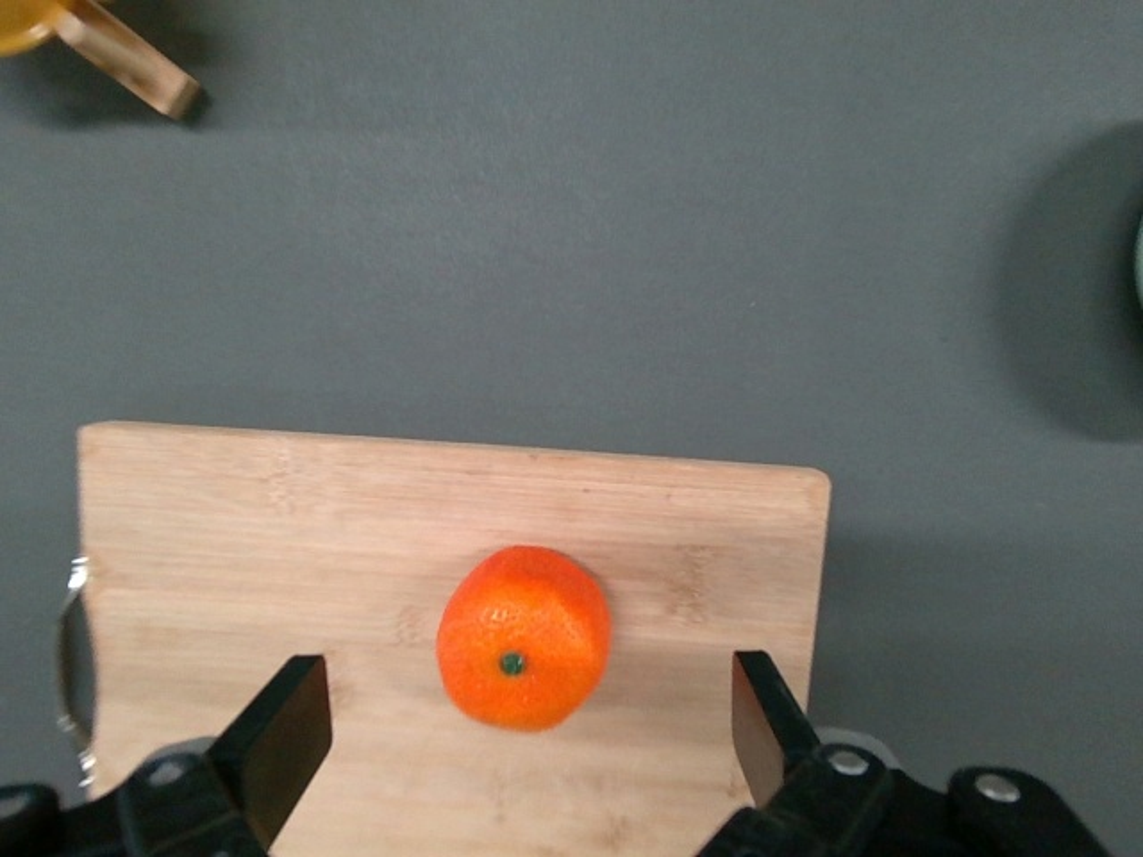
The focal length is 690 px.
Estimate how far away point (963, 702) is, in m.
0.321
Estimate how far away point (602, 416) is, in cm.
31.0
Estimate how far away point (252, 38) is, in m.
0.295
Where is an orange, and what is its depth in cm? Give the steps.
Position in the image: (524, 638)
Opposite edges: (496, 725), (554, 550)
Span in the image = √((554 - 496)² + (725 - 550)²) = 184 px
Real span ≈ 7.0 cm
Distance from the camera = focal length × real span / span in the image = 690 × 7.0 / 184 = 26.2 cm
